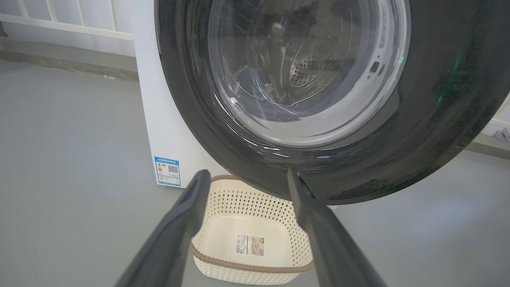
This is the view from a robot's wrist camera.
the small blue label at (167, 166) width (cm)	7
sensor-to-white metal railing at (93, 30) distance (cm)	91
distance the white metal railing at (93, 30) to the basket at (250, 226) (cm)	116
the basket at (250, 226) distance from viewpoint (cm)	53
